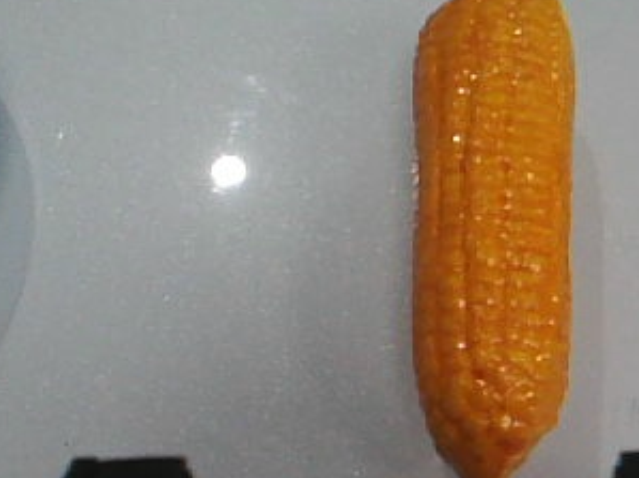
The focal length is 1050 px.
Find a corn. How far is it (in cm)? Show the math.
Pixel: (496, 52)
Endpoints: (416, 238), (567, 239)
Size in the image = √((567 - 416)² + (239 - 238)²) = 151 px
Physical size ≈ 3.6 cm
Distance = focal length × physical size / size in the image = 1050 × 3.6 / 151 = 25.0 cm
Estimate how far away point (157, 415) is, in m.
0.276
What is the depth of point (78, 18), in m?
0.337
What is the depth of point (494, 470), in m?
0.239
